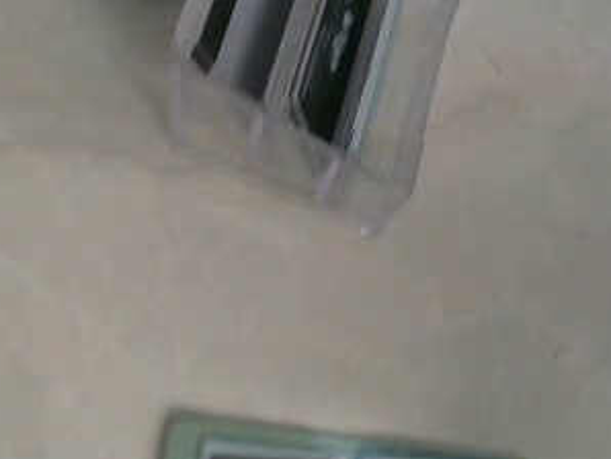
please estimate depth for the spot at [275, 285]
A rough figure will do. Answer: The z-distance from the camera to the spot at [275, 285] is 307 mm.
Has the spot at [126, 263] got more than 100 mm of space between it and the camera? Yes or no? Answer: yes
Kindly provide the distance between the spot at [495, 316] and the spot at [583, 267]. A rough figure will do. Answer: The distance separating the spot at [495, 316] and the spot at [583, 267] is roughly 57 mm.
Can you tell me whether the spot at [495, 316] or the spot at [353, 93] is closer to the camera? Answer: Between the spot at [495, 316] and the spot at [353, 93], the one more in the foreground is the spot at [353, 93].
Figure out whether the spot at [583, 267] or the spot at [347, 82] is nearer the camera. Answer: Of the spot at [347, 82] and the spot at [583, 267], nearest the camera position is the spot at [347, 82].
